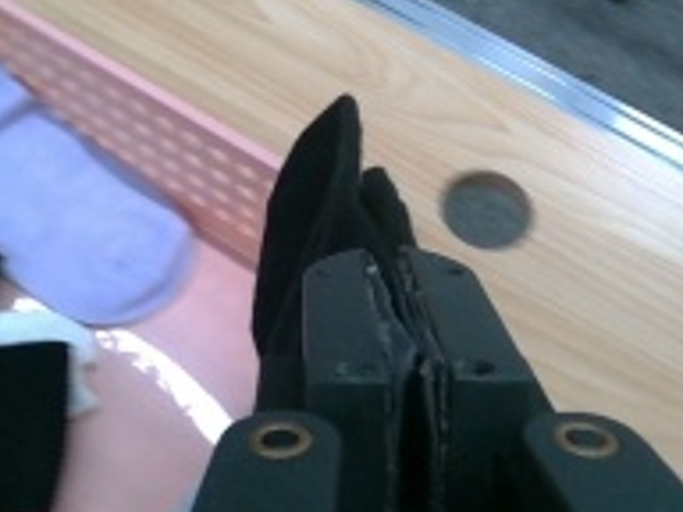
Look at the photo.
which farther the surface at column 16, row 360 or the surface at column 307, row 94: The surface at column 307, row 94
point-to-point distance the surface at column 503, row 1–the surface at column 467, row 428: 1360mm
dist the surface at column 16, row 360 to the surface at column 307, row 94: 216mm
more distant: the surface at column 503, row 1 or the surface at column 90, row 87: The surface at column 503, row 1
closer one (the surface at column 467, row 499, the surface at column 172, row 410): The surface at column 467, row 499
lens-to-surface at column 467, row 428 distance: 78mm
